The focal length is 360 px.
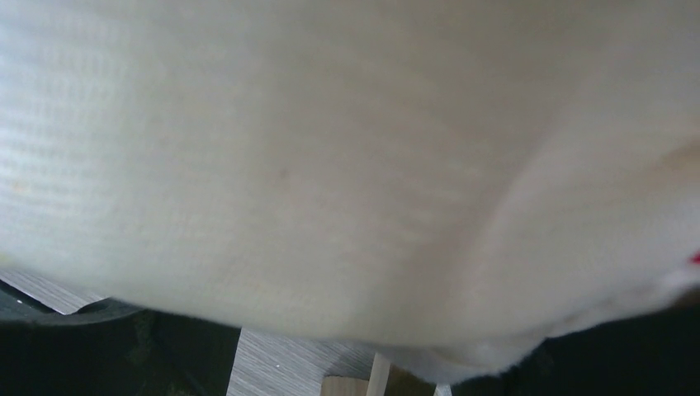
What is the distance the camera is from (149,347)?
70 mm

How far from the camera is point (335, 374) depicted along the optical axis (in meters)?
0.246

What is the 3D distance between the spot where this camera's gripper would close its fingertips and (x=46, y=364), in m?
0.107

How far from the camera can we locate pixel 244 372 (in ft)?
0.817

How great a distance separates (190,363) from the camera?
89mm

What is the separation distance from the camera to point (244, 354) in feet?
0.799

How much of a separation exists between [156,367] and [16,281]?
235 millimetres

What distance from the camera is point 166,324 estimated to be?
0.077 metres

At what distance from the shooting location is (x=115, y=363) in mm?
60

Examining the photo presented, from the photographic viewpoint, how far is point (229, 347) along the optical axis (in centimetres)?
12.0

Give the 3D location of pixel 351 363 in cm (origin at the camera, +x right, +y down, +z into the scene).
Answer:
(0.4, 10.9, 24.2)

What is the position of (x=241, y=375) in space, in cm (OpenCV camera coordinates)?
(-7.3, 12.2, 25.0)

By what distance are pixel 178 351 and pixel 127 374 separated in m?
0.019

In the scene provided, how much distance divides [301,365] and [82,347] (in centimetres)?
21.2

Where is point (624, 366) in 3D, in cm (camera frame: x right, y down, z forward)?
(3.8, 2.2, 4.8)

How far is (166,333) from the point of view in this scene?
0.077m

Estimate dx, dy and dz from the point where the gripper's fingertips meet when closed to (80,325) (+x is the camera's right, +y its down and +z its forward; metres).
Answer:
(-0.037, 0.001, -0.096)
